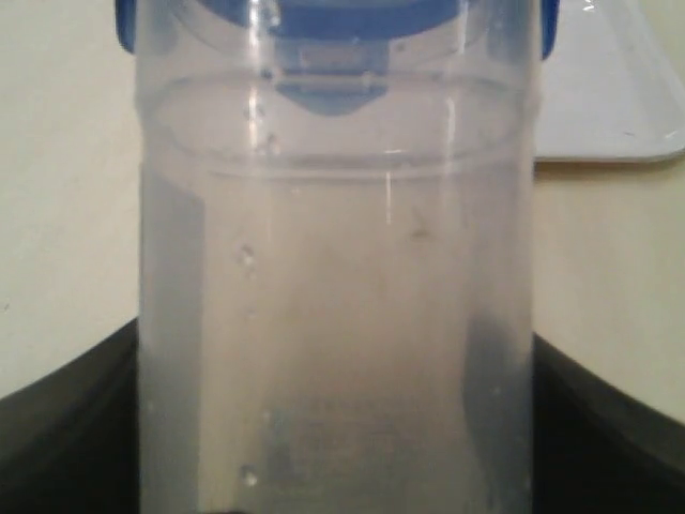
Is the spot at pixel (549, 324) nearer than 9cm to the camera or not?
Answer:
No
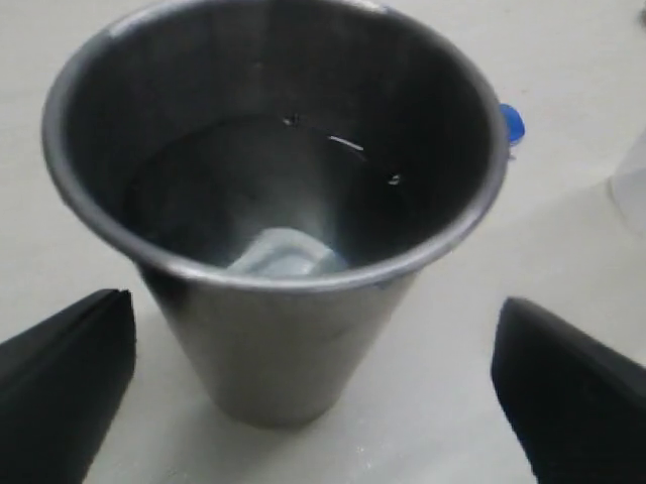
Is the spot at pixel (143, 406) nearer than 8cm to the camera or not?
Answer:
No
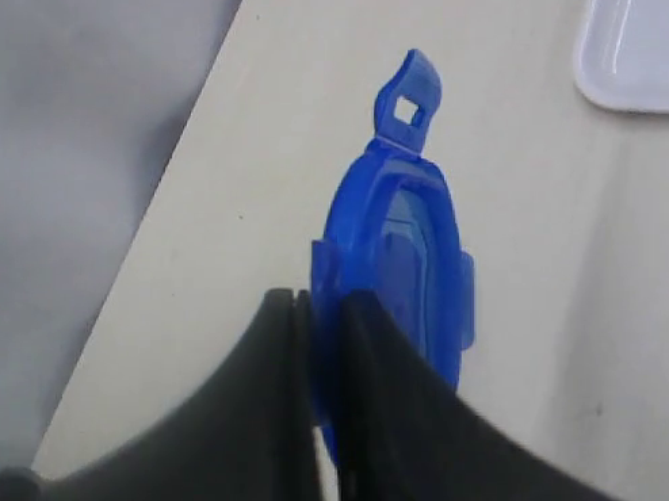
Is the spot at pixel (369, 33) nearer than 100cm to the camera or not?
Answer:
Yes
